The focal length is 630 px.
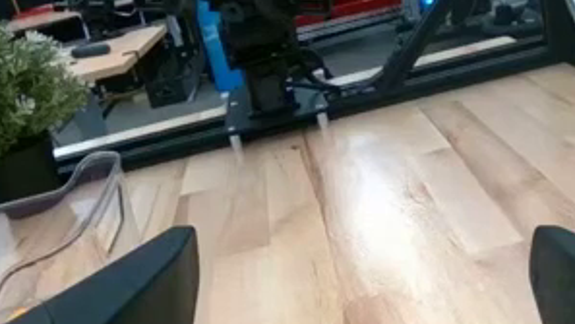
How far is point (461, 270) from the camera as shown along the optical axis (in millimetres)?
422

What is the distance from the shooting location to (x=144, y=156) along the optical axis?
0.779 m

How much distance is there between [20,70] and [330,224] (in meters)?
0.367

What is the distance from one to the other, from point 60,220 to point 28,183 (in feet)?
0.182

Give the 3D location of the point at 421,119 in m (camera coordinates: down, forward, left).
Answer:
(-0.048, 0.700, -0.151)

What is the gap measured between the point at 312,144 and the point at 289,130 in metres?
0.063

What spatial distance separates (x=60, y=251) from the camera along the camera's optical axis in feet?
1.985

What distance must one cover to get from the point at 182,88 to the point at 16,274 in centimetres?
194.1

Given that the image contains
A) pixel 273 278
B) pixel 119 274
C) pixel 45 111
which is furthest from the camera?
pixel 45 111

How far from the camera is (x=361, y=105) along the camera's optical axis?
76.8cm

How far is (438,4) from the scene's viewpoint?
0.749 metres

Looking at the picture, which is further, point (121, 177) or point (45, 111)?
point (121, 177)

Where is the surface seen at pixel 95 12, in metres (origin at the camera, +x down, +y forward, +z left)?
(-0.759, 3.208, 0.970)

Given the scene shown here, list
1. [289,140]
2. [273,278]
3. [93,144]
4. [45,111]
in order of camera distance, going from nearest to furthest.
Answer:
[273,278] < [45,111] < [289,140] < [93,144]

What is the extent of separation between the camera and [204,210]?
2.009ft

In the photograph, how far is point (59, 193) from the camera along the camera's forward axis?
2.295 feet

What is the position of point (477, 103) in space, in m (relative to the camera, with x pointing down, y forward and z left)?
(-0.066, 0.704, -0.216)

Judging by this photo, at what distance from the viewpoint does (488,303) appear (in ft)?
1.256

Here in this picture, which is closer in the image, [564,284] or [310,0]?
[564,284]

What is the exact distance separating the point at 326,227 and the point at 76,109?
334 mm

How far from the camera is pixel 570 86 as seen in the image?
68.1 centimetres

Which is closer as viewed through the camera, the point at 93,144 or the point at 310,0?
the point at 310,0

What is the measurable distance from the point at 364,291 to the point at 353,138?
290 millimetres
